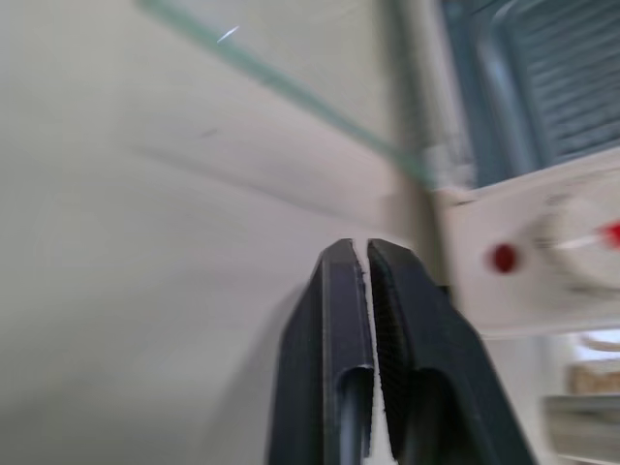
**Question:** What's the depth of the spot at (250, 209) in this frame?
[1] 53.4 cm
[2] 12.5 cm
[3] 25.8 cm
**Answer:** [2] 12.5 cm

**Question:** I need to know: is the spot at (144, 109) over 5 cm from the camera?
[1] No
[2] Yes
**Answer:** [2] Yes

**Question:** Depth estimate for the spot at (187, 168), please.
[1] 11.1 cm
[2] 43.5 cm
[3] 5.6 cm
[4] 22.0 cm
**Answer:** [1] 11.1 cm

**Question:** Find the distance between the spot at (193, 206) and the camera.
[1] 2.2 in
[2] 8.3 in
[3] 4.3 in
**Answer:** [3] 4.3 in

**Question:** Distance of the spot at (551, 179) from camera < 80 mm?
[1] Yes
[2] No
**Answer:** [2] No

